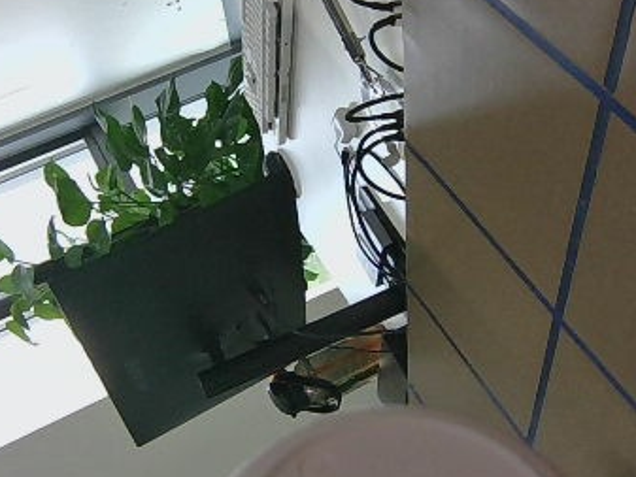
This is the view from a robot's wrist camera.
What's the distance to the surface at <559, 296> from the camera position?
It's 70.7 centimetres away.

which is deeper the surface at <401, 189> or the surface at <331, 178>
The surface at <331, 178>, it's more distant.

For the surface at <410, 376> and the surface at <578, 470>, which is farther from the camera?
The surface at <410, 376> is the more distant one.

